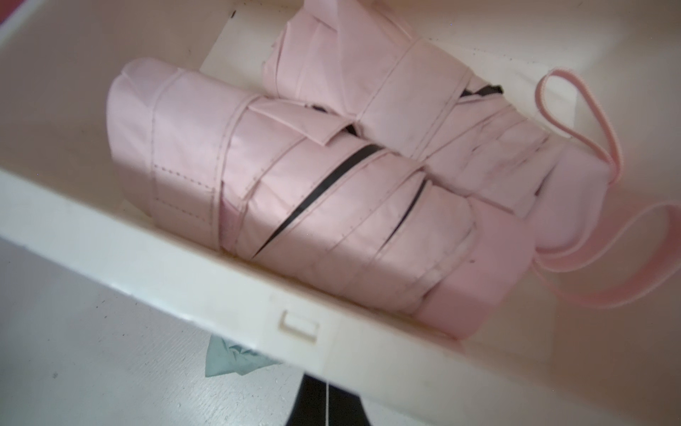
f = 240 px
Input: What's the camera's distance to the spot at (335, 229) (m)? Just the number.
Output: 0.078
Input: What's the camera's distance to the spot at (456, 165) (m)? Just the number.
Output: 0.092
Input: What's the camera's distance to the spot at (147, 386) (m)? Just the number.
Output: 0.234
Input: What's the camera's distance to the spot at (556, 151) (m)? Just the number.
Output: 0.084
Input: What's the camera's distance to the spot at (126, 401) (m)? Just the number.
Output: 0.230
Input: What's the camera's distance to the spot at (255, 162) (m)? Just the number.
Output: 0.077
